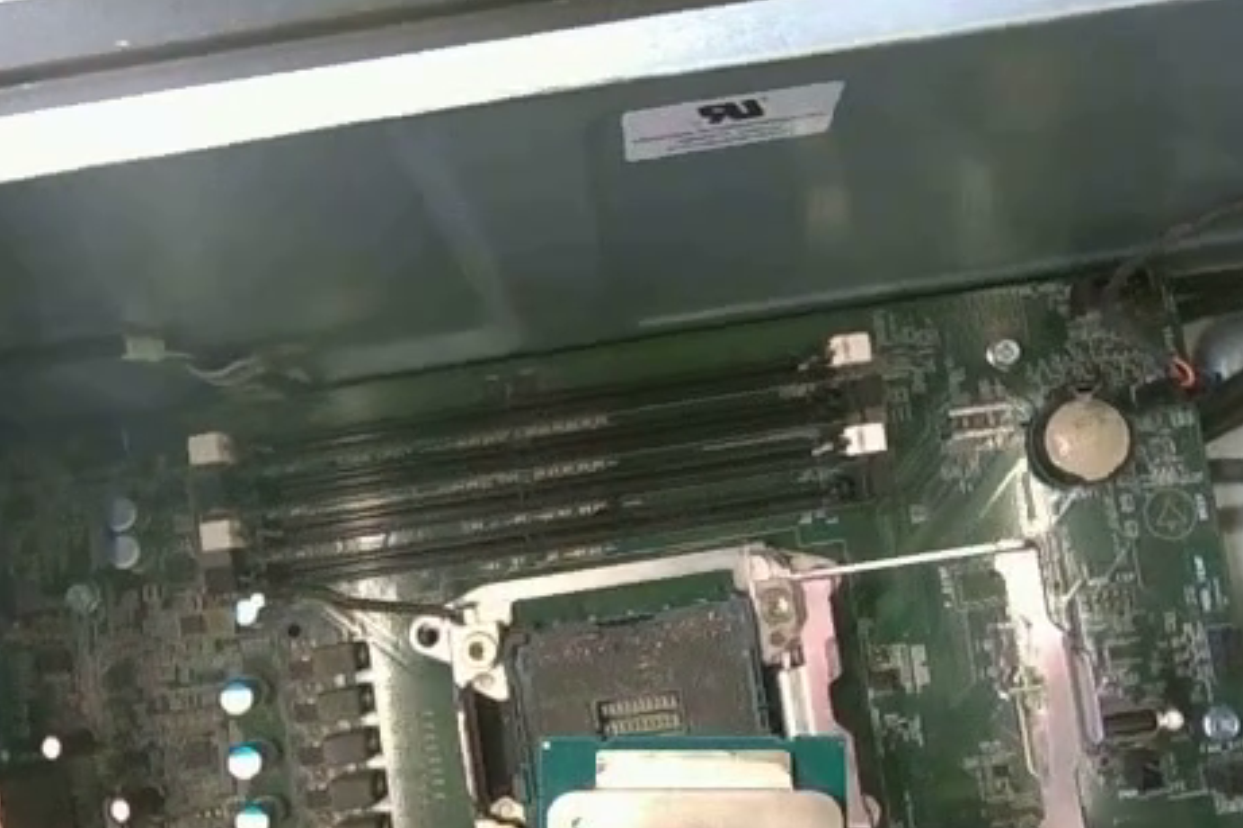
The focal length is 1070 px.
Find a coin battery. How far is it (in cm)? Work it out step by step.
Pixel: (1077, 430)
Opposite edges: (1025, 438), (1133, 438)
Size in pixels = 1133 - 1025 = 108 px
True size ≈ 2.4 cm
Distance from the camera = focal length * true size / size in pixels = 1070 * 2.4 / 108 = 23.8 cm
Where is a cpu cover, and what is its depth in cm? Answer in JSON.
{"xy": [1044, 705], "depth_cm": 25.0}
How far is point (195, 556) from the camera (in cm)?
25.7
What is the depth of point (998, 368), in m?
0.258
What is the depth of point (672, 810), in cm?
15.5
